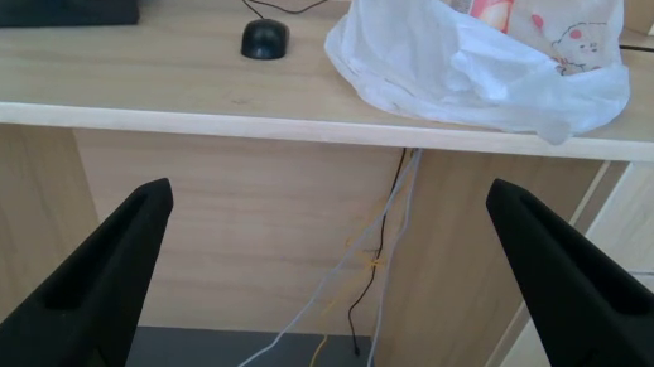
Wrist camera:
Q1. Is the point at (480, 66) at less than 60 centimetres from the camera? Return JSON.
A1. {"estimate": true}

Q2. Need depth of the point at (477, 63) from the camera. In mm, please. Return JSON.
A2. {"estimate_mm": 278}

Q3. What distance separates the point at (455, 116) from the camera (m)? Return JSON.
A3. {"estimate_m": 0.331}

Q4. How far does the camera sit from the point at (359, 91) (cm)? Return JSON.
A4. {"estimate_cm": 36.5}

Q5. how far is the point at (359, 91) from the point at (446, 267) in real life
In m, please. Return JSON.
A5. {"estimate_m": 0.437}

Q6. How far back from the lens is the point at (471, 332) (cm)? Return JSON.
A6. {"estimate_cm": 60.1}

